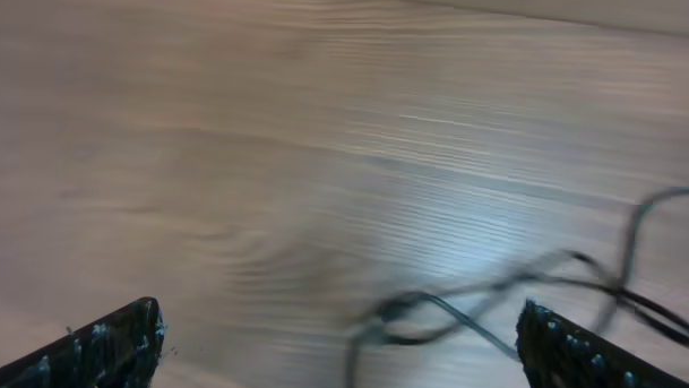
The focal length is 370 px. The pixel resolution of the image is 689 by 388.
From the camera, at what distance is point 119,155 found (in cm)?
36.7

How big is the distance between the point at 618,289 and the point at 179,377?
1.208ft

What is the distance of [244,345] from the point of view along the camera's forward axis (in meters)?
0.312

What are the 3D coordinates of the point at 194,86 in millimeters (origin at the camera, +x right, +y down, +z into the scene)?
(-154, -110, 375)

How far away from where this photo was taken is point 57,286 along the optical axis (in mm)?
344

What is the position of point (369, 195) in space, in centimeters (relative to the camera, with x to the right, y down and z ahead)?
(2.2, 0.1, 32.9)

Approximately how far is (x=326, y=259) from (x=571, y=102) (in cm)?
26.0

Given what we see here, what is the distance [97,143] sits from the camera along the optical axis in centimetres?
37.3

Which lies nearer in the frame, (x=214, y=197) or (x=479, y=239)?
(x=479, y=239)

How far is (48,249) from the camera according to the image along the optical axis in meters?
0.354

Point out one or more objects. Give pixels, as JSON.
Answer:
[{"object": "blurred cable", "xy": [458, 310]}]

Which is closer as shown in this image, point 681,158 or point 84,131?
point 681,158

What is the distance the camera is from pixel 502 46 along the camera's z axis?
34.5 centimetres

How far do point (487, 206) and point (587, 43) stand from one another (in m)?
0.184

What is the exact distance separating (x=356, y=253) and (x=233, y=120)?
177 mm

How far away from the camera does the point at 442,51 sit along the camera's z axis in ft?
1.153

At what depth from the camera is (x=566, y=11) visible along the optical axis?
33.4 centimetres

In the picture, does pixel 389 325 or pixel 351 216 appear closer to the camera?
pixel 389 325
